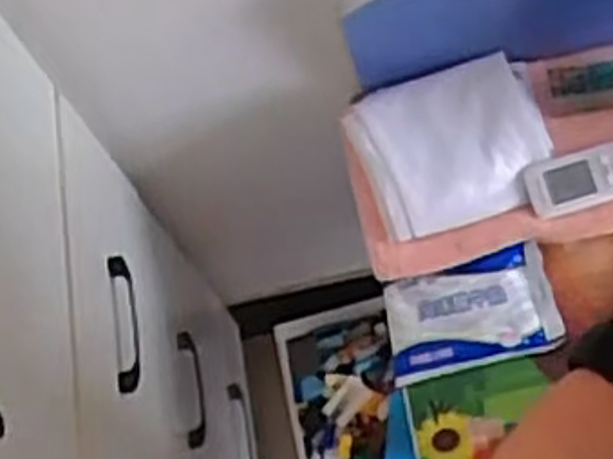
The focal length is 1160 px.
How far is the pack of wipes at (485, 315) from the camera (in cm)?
100.5
